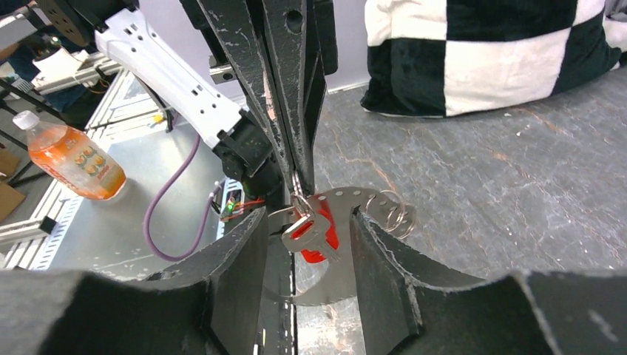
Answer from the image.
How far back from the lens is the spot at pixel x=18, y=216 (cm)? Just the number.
202.1
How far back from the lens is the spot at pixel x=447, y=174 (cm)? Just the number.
49.0
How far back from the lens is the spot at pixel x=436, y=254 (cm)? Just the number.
41.8
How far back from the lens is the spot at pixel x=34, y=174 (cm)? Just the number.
228.6
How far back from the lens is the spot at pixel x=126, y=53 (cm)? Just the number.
39.8
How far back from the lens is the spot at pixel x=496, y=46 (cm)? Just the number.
45.2
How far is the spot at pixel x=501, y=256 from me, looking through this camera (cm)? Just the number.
39.5
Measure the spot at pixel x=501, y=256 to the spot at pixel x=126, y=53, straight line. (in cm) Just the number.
53.4
